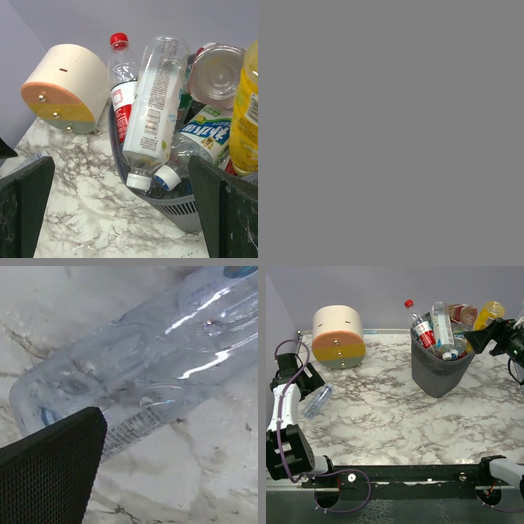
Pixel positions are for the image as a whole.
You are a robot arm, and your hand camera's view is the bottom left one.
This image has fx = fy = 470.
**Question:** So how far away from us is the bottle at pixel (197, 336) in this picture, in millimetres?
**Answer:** ~210 mm

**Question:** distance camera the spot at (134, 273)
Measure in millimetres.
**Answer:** ~242 mm

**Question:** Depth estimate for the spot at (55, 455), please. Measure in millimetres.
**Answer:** ~124 mm

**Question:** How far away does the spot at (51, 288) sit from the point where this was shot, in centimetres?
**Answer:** ~24.6 cm

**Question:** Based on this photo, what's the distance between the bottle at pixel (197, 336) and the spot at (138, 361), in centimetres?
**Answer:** ~2.9 cm

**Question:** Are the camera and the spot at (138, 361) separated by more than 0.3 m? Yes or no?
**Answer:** no

